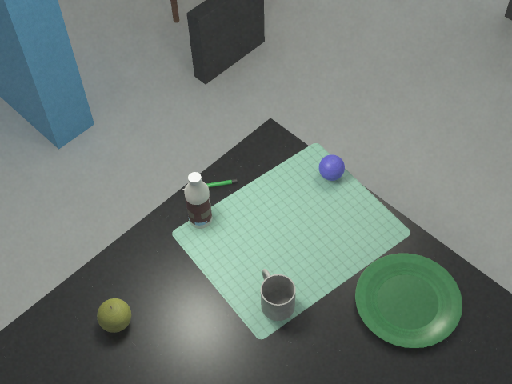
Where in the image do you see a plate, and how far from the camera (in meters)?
(409,300), 1.794 meters

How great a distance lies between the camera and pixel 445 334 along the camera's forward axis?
1.729m

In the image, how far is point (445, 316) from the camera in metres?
1.761

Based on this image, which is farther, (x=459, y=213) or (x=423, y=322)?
(x=459, y=213)

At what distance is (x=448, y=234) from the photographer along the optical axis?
2.854 metres

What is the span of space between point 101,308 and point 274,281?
39.4cm

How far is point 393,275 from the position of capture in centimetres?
183.2

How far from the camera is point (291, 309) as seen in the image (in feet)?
5.769

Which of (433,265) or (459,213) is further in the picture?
(459,213)

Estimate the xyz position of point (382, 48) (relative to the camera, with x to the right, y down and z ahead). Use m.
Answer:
(0.556, -0.634, 3.422)

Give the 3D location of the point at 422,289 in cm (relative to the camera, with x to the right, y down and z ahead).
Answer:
(38.9, 22.7, 181.0)

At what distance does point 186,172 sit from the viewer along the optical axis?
304.8cm

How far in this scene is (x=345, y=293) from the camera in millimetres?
1813

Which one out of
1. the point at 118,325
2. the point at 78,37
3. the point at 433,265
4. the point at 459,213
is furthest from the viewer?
the point at 78,37

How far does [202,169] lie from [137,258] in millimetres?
1203

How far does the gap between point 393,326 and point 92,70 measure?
209.8 cm

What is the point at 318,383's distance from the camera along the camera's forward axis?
168.7 cm

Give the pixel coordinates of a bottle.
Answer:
(198,202)

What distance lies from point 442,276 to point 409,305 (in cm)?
10.9
